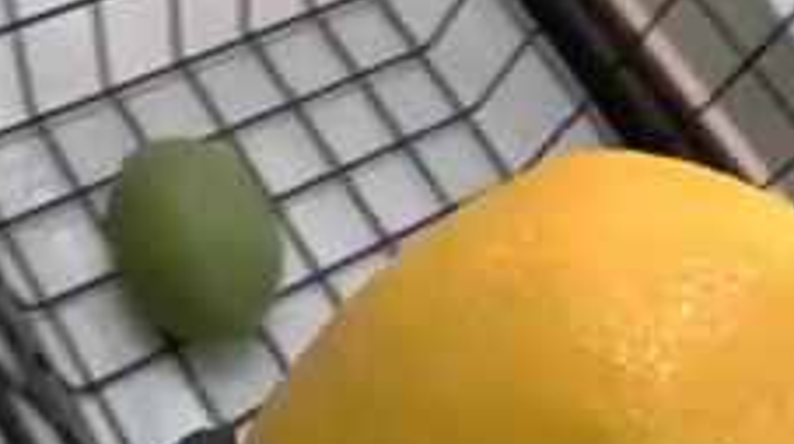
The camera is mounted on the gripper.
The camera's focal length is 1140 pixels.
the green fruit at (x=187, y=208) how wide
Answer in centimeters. 4.9 cm.
